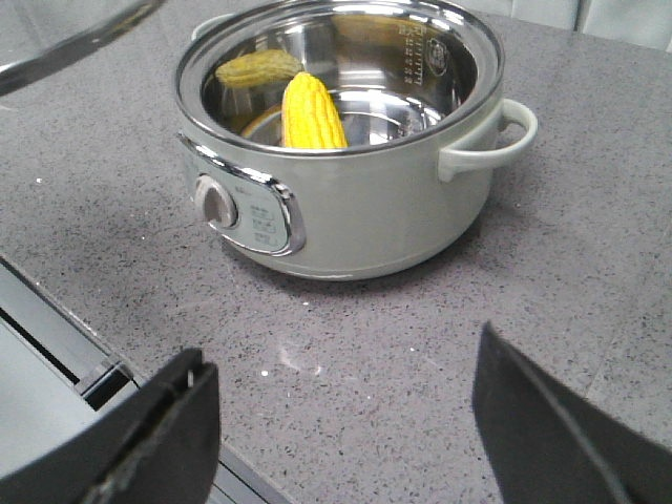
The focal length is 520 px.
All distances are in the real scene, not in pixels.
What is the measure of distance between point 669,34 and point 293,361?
1.912 ft

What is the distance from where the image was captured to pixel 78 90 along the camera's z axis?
0.656 meters

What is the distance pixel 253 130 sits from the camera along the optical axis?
46.2 centimetres

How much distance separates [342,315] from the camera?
384 mm

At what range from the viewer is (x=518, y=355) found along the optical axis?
4.03 inches

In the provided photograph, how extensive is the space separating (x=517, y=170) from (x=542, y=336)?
18.3 centimetres

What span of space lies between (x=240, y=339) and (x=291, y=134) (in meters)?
0.159

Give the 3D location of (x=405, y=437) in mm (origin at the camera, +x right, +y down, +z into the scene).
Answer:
(45, 121, 318)

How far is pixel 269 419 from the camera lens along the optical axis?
1.092 ft

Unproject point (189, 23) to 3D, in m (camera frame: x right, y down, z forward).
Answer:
(-0.211, -0.319, 0.770)

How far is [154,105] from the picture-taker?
616 millimetres

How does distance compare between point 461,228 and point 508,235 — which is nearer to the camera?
point 461,228

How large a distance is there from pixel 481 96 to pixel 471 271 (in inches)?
5.48

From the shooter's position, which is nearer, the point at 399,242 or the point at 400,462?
the point at 400,462

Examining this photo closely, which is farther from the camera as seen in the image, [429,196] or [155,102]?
[155,102]

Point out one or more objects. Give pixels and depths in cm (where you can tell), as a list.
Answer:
- metal rail (62, 358)
- yellow corn (309, 113): 40.7 cm
- pot (358, 209): 32.7 cm

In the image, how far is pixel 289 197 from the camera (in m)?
0.319

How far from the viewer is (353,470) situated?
0.307 metres
